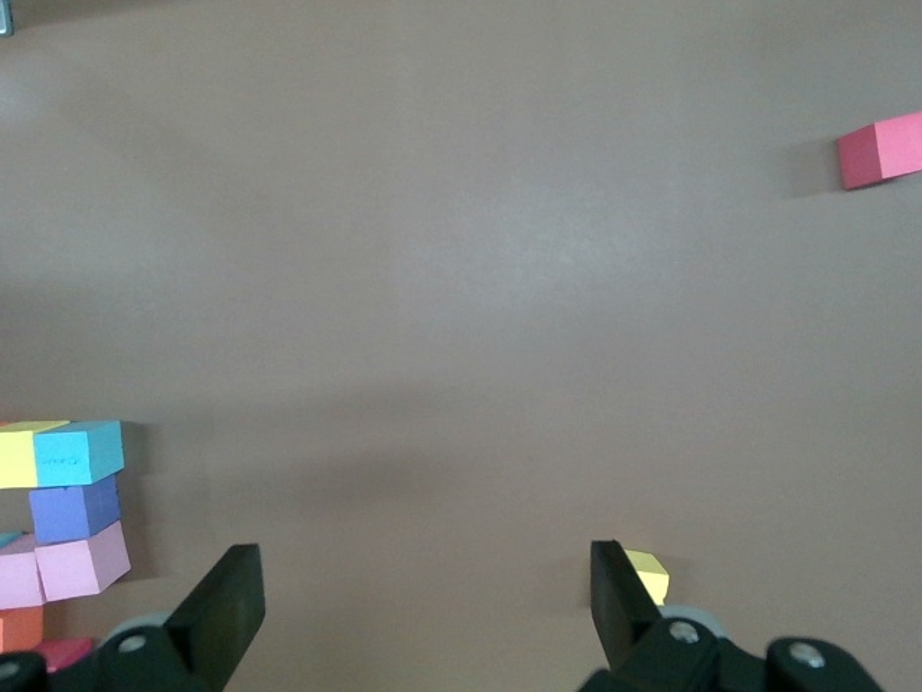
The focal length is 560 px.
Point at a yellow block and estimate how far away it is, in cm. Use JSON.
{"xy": [18, 447], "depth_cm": 59.1}
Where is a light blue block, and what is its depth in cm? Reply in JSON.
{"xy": [78, 453], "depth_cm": 59.6}
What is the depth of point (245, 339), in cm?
65.0
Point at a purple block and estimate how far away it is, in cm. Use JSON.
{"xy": [75, 512], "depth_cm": 60.9}
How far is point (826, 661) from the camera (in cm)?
9.2
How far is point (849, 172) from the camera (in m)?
0.625
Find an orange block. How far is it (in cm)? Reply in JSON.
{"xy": [30, 620], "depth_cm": 65.6}
